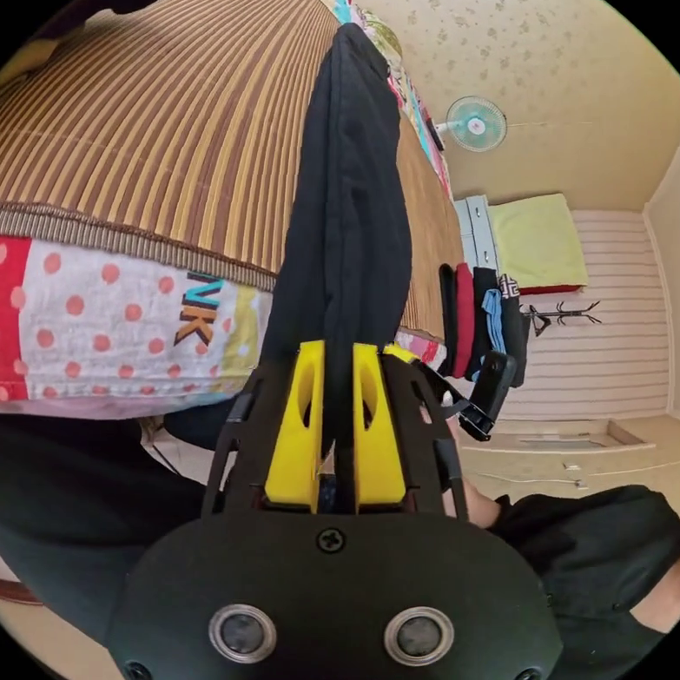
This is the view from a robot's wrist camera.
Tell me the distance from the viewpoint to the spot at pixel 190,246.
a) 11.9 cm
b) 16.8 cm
a

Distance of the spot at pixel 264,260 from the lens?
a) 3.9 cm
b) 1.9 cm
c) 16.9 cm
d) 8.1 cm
c

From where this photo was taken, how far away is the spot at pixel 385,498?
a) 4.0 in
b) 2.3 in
b

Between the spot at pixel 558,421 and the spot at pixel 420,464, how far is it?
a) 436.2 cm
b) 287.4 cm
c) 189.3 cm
b

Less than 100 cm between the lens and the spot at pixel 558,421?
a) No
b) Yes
a

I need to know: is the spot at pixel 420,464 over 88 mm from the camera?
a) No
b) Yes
a

